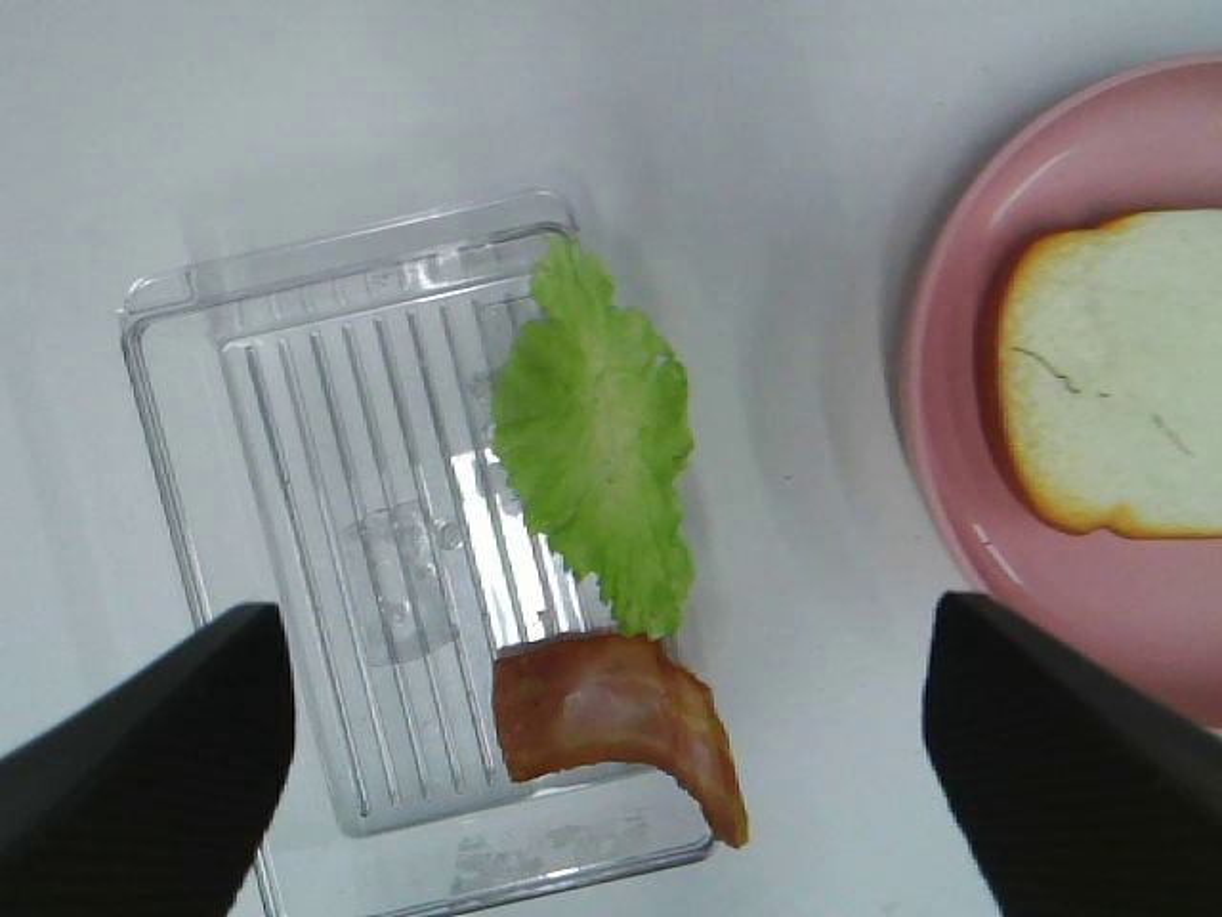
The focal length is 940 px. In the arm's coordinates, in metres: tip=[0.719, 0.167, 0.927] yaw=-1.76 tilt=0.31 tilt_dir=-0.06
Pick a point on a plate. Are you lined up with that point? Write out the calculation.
Plate: pixel (1127, 144)
Going straight down, the gripper lands at: (617, 491)
Error right in the picture ≈ 0.162 m
Error up in the picture ≈ 0.110 m
Picture right, in the arm's axes = (cos(yaw), sin(yaw)) = (cos(-1.76), sin(-1.76)) = (-0.188, -0.982)
Picture up, in the arm's axes = (-sin(yaw), cos(yaw)) = (0.982, -0.188)
Move = error right × picture right + error up × picture up = 0.162 × (-0.188, -0.982) + 0.110 × (0.982, -0.188) = (0.078, -0.180) m
New position = tip + move = (0.719, 0.167) + (0.078, -0.180) = (0.797, -0.013) m
Length of the move = √(0.078² + (-0.180)²) = 0.196 m
Lined up (within 0.02 m)? 0.196 ≥ 0.02, so no
